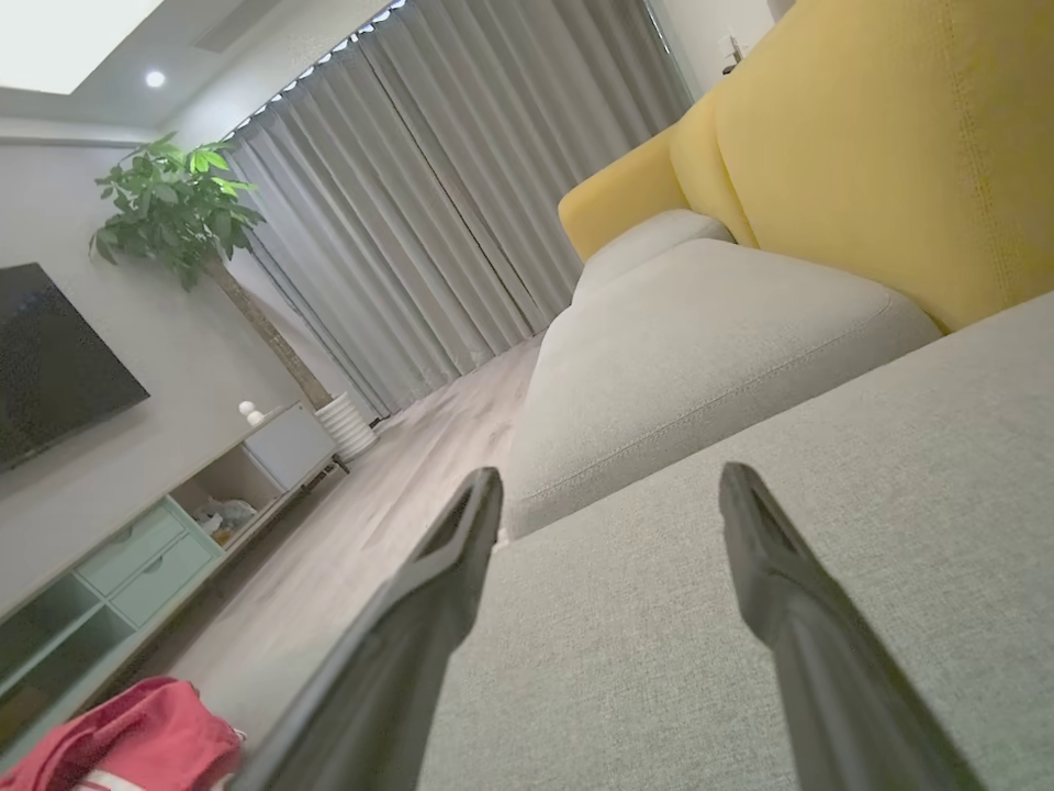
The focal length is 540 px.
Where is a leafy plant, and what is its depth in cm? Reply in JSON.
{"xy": [174, 203], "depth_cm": 270.1}
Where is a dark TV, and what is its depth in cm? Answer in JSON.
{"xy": [0, 372], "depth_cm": 191.2}
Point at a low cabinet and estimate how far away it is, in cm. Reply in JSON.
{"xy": [120, 571], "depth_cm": 180.9}
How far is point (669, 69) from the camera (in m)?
3.10
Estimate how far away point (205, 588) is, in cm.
245.1
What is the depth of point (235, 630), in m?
1.83
